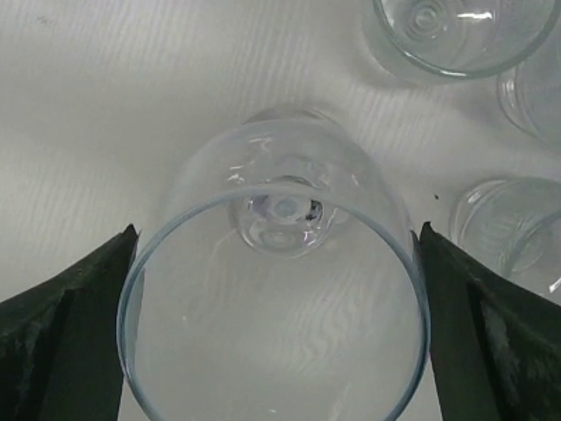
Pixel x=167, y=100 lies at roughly 31.1 cm from the camera.
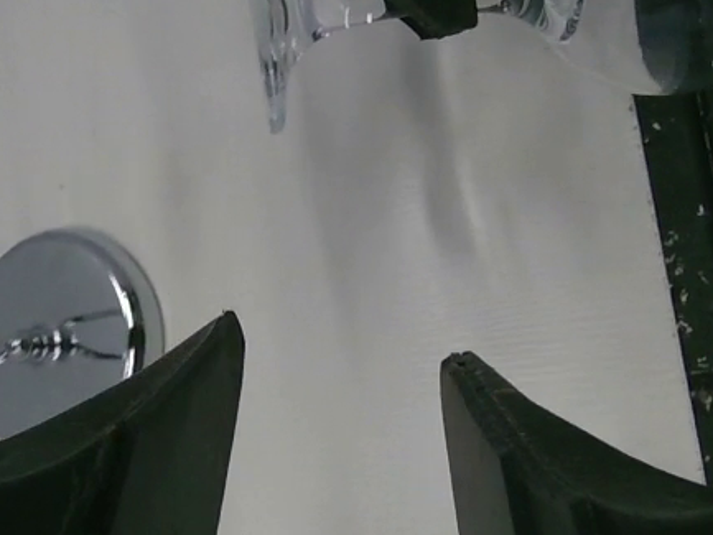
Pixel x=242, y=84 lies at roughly 38.9 cm from the camera.
